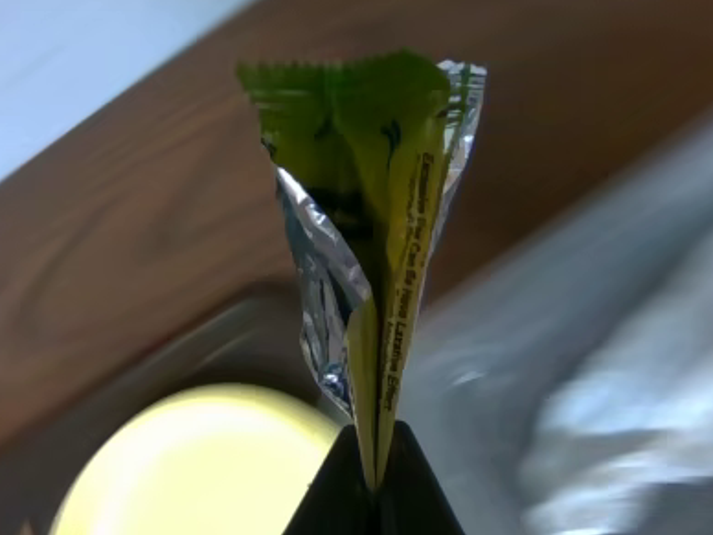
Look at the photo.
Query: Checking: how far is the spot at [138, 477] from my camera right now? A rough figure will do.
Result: 299 millimetres
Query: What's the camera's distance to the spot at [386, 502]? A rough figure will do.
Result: 72 millimetres
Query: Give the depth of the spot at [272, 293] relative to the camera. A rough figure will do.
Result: 299 millimetres
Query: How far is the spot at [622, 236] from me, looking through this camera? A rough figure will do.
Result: 254 millimetres
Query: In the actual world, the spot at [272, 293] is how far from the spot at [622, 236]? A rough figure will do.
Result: 164 millimetres
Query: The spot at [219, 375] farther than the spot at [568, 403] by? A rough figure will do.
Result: 59 millimetres
